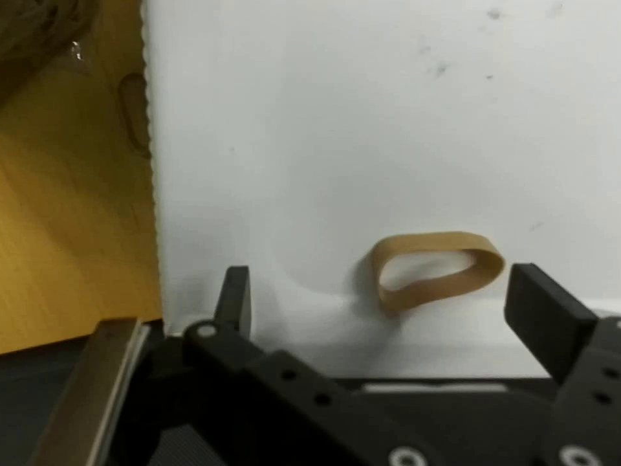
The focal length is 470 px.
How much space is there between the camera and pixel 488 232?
0.632 ft

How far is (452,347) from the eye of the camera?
21.8 centimetres

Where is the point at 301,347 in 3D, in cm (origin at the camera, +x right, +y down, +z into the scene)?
(-0.4, 5.0, 20.7)

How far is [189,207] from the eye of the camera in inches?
6.75

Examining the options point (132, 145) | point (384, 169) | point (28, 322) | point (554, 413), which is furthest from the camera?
point (28, 322)

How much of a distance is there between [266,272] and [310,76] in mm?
77

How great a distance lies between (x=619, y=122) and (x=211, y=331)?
0.537 ft

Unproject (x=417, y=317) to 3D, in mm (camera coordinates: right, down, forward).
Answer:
(46, 37, 208)

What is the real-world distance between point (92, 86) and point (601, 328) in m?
0.298

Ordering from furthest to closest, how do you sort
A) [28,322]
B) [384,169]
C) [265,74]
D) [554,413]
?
[28,322] > [384,169] > [265,74] > [554,413]

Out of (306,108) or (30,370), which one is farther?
(30,370)

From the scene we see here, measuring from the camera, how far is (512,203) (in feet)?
0.616

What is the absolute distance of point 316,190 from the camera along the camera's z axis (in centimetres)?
17.5

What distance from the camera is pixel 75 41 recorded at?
28.2 cm

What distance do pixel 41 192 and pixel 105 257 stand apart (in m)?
0.064

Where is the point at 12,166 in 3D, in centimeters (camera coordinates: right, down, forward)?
(-20.1, -4.5, 31.4)

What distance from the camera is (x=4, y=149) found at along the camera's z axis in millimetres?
308

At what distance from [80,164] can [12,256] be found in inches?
3.68

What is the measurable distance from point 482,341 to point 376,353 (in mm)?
49

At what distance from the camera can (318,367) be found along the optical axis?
212mm

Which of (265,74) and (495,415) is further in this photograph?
(265,74)

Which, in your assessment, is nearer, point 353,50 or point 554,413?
point 554,413

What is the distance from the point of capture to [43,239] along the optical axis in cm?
34.0
